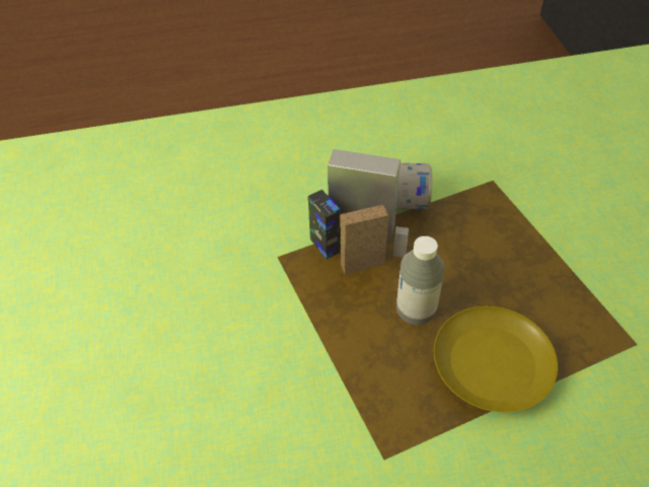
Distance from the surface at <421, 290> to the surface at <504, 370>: 0.158 meters
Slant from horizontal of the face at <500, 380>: 0 degrees
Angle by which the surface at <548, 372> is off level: 35 degrees
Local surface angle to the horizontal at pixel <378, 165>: 0 degrees
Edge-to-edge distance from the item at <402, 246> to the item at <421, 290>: 0.065 meters
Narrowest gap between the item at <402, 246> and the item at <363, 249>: 0.018 meters
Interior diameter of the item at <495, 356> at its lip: 0.162 meters
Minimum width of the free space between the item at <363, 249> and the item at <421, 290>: 0.062 meters
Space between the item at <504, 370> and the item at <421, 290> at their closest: 0.022 meters
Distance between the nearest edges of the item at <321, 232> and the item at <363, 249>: 0.019 meters
